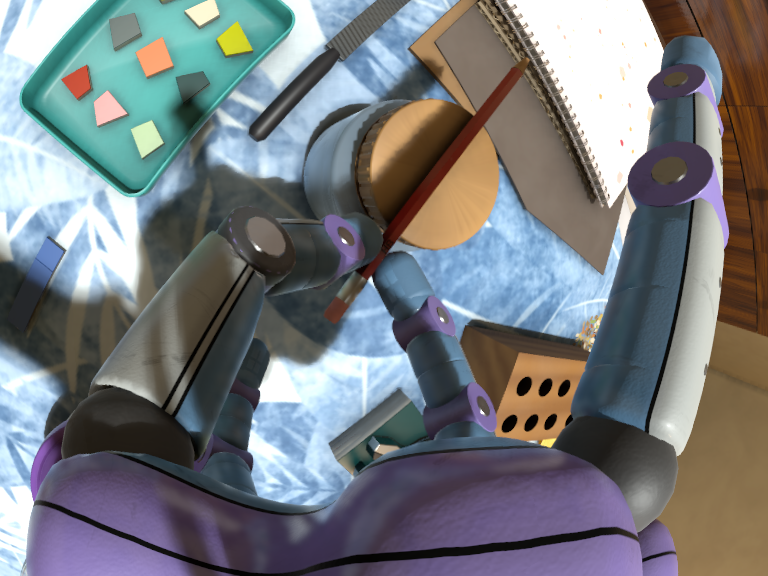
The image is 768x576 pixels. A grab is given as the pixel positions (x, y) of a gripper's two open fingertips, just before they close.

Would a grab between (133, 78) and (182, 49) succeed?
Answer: Yes

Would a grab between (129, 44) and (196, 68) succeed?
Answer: No

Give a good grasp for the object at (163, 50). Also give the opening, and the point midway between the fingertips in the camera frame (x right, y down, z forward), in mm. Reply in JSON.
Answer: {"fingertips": [[126, 79], [187, 51]], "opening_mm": 42, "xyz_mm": [-141, -138, 191]}

